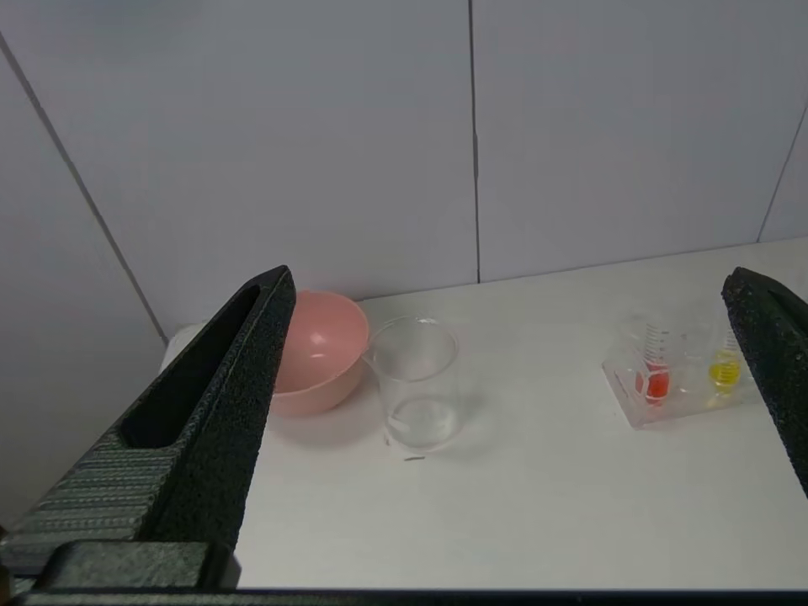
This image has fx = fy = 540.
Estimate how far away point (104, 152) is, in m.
0.516
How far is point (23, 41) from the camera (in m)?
0.447
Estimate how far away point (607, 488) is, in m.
0.476
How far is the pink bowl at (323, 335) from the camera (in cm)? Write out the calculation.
Actual size ≈ 13.0 cm
Edge pixels: (310, 413), (338, 295)
Size in the image = √((338 − 310)² + (413 − 295)²) = 121 px
Depth = focal length × actual size ÷ size in the image = 540 × 13.0 ÷ 121 = 58.0 cm
